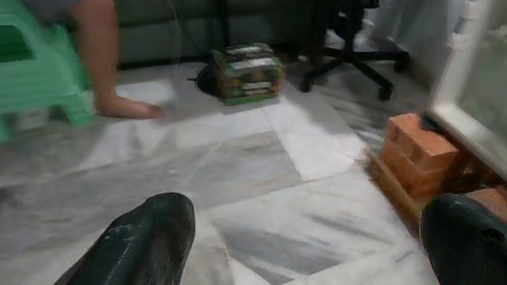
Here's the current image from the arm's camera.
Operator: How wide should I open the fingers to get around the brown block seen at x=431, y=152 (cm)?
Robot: 8.8
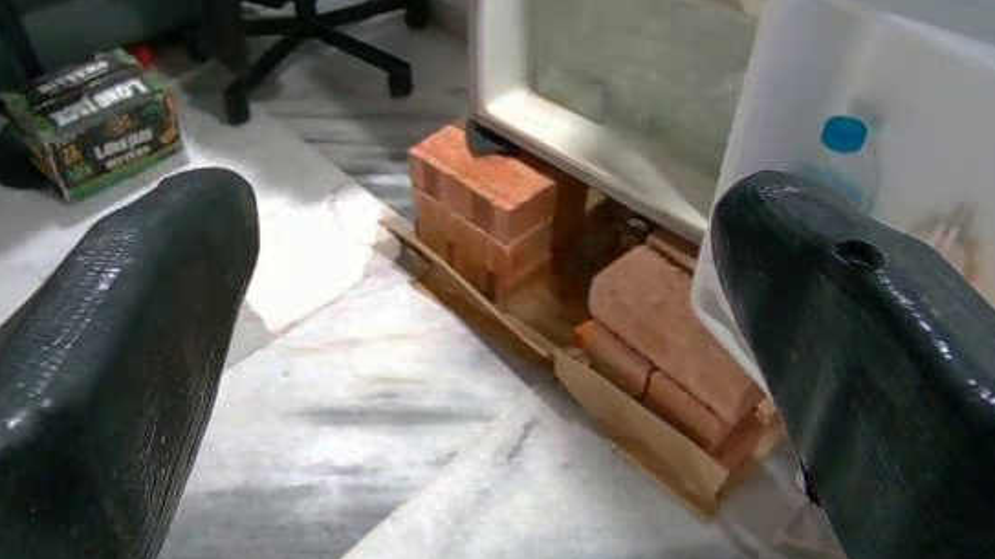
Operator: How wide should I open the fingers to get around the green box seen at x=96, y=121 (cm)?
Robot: 23.5
